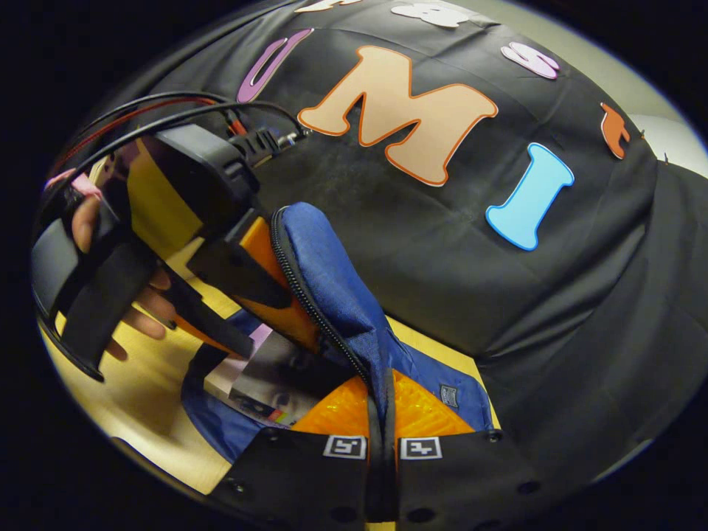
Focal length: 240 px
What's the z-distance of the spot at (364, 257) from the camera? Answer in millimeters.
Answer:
501
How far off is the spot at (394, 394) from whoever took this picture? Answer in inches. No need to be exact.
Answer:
4
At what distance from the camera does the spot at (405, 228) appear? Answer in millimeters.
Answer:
467
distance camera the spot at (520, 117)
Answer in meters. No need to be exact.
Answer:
0.34
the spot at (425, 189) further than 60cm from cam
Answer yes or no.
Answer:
No.
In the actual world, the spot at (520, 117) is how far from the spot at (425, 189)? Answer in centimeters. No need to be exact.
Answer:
33
